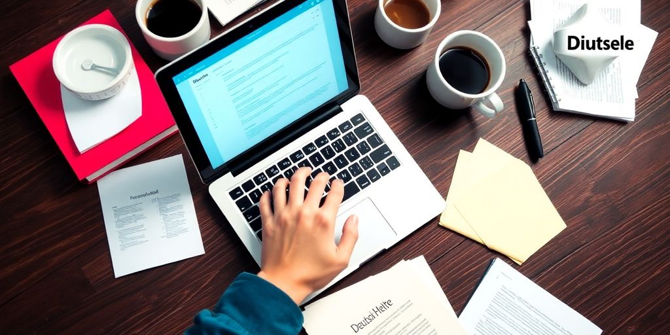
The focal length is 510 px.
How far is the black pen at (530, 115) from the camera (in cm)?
84.8
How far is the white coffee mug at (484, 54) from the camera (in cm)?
80.3
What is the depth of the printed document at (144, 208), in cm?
78.2
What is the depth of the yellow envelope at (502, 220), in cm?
82.9
